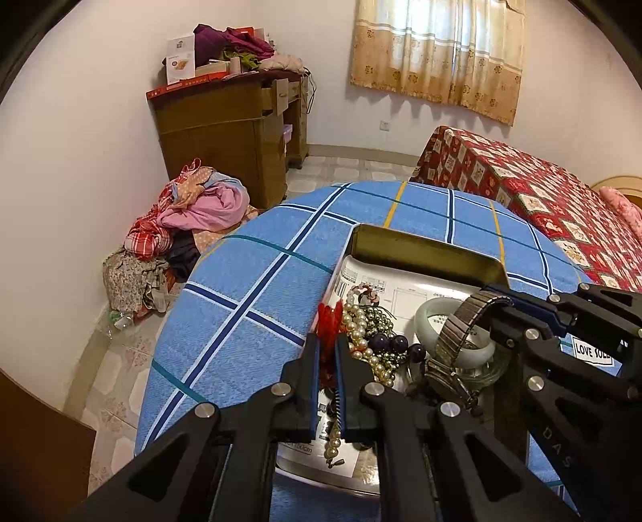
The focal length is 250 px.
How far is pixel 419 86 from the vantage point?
4.545ft

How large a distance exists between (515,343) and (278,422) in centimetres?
10.5

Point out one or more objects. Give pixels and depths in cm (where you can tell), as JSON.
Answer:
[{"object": "blue checked table", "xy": [257, 289], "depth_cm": 19.9}, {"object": "metal tin", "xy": [425, 245], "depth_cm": 20.7}, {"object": "red patterned cover", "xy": [542, 201]}, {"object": "curtained window", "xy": [437, 48]}, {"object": "metal watch", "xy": [454, 333], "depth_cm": 11.6}, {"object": "wooden desk", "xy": [233, 125], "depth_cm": 85.8}]

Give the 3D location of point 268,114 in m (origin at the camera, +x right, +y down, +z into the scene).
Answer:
(-0.239, -0.695, 0.872)

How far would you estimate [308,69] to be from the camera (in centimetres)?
144.7

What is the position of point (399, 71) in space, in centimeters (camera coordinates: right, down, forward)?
(57.6, -157.2, 133.4)

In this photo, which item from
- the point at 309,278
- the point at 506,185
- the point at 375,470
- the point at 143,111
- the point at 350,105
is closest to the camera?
the point at 375,470

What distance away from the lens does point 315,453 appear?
0.119m

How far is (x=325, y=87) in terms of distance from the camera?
156.3cm

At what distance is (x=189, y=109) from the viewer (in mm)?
788

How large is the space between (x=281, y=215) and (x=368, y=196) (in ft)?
0.404

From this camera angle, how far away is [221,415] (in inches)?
2.60

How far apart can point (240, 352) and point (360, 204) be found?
22.8 centimetres

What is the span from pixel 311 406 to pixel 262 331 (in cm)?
10.9

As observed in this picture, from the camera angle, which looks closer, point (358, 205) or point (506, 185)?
point (358, 205)

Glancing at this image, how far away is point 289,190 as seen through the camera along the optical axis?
1565mm

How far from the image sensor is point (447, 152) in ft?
3.062
